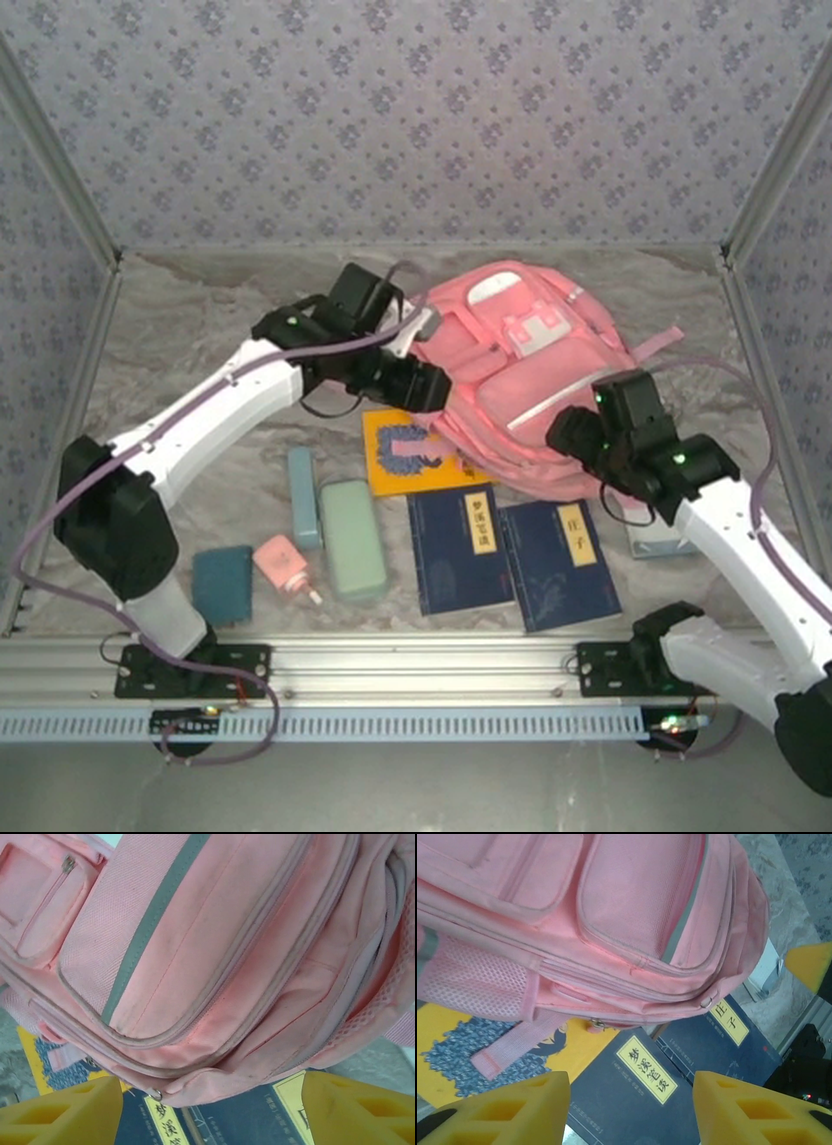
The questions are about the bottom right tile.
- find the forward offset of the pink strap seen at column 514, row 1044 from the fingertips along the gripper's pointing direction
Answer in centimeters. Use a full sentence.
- The axial distance from the jaws to the pink strap seen at column 514, row 1044 is 12.0 centimeters.
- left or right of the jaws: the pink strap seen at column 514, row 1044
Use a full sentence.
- The side of the gripper that the pink strap seen at column 514, row 1044 is on is the left.
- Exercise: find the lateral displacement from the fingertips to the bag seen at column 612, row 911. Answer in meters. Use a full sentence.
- Taken left-right from the claw, the bag seen at column 612, row 911 is located 0.016 meters to the left.
